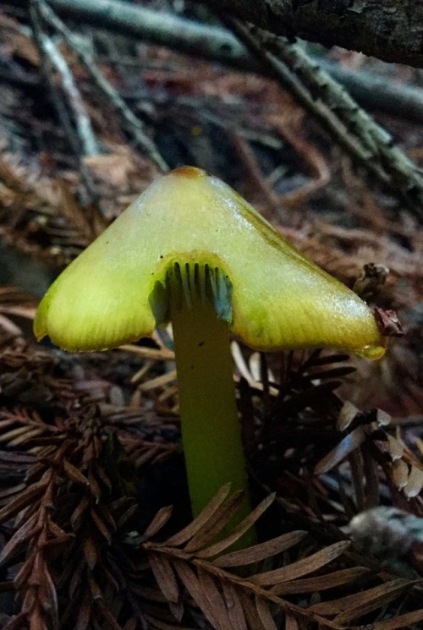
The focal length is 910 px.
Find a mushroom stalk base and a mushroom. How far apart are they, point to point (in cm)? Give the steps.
Mushroom stalk base: pixel (208, 403), depth ≈ 12.2 cm
Mushroom: pixel (201, 304), depth ≈ 11.8 cm
Difference across the image ≈ 1.3 cm
Depth difference = 12.2 − 11.8 = 0.4 cm
Distance = √(difference across the image² + depth difference²) = √(1.3² + 0.4²) = 1.4 cm
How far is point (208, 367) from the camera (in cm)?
12.1
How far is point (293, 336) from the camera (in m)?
0.104
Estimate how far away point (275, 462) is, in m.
0.126
